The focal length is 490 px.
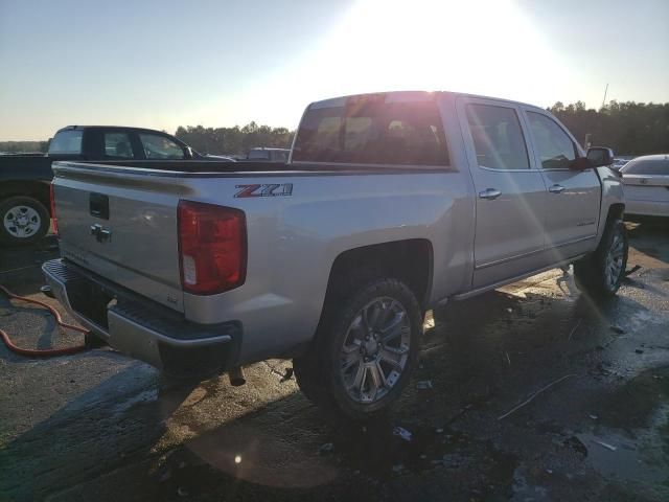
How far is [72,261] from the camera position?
3252mm

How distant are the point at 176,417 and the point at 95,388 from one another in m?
0.78

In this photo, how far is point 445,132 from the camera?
3.56 m

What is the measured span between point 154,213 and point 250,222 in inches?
19.3

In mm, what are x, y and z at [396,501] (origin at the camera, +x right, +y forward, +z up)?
(298, 2342, -1201)

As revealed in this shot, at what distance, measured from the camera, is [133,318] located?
2381 millimetres

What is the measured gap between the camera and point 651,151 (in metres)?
54.5

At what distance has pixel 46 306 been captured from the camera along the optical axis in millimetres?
5035

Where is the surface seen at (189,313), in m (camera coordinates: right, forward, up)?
(-0.67, 2.25, -0.29)

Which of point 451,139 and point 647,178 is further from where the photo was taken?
point 647,178

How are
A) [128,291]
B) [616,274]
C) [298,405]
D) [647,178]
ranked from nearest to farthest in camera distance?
1. [128,291]
2. [298,405]
3. [616,274]
4. [647,178]

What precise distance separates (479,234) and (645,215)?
26.5ft

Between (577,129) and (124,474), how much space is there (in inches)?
2581

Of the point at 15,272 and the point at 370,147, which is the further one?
the point at 15,272

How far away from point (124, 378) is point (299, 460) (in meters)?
1.68

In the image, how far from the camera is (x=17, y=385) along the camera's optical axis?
11.4 ft

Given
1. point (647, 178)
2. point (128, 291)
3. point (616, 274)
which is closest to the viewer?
point (128, 291)

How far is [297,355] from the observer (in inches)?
106

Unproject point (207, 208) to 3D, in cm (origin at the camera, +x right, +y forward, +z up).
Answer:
(-56, 214, 19)

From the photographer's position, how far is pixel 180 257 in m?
2.21

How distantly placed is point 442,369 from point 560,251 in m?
1.84

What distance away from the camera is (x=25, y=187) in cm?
795
